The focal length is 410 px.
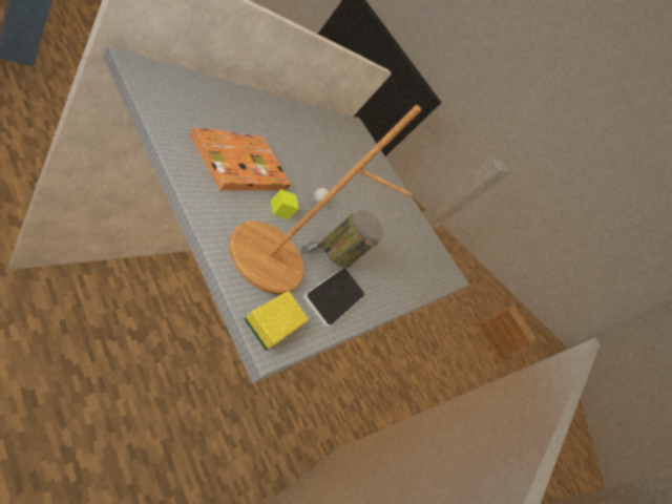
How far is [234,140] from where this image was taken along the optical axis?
0.85m

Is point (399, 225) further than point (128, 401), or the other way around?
point (128, 401)

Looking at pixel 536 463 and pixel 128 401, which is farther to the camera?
pixel 128 401

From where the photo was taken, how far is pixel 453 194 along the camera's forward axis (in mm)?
2013

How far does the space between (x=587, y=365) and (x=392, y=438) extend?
629 mm

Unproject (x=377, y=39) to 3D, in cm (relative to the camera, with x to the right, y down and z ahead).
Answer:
(22.9, -117.5, 225.9)

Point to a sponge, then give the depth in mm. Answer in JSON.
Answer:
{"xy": [276, 319], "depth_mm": 646}

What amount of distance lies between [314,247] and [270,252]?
12.7 cm

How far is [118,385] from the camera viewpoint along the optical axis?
1.30 meters

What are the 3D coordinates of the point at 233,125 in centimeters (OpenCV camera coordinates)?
(-23.1, -28.5, 92.1)

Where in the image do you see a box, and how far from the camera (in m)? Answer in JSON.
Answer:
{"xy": [239, 161], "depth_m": 0.823}

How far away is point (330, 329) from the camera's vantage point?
75.5cm

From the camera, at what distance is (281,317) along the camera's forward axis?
2.152 ft

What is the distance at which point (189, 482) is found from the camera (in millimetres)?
1285

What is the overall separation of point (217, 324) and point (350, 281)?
3.234 feet

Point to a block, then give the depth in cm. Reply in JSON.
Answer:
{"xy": [284, 204], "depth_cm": 81.6}

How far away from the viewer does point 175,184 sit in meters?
0.70

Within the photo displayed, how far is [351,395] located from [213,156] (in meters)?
1.47

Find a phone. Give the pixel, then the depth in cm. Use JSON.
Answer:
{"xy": [334, 297], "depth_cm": 80.1}

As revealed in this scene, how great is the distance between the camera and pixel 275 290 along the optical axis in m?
0.70

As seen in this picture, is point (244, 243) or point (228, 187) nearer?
point (244, 243)
